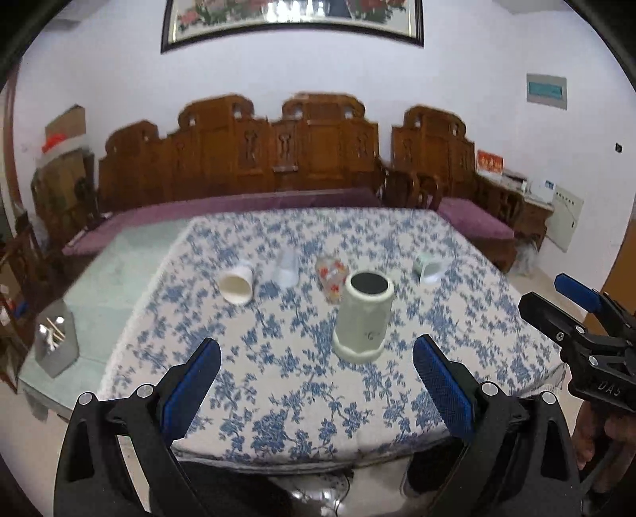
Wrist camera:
Query: Suppose the small green cup at (429, 269) leans over sideways onto the white paper cup at (237, 284). Which side of the small green cup at (429, 269) should be propped, right or left, camera's view?
(A) right (B) left
Result: B
Query: If this photo were converted to a disparity image with closer points shown lighter, which would be lighter, the white paper cup at (237, 284) or the pale green-white cup at (363, 317)?
(A) the white paper cup (B) the pale green-white cup
Result: B
Query: If the camera were level and pointing due south, would the small green cup at (429, 269) be toward the west or east?
(A) east (B) west
Result: B
Query: Would pushing the pale green-white cup at (363, 317) away from the white paper cup at (237, 284) send it rightward in this image?
(A) yes (B) no
Result: A
Query: Under the rule 'ignore the pale green-white cup at (363, 317) unless it is the nearer of it and the white paper cup at (237, 284) to the lens', is the pale green-white cup at (363, 317) ignored?
(A) yes (B) no
Result: B
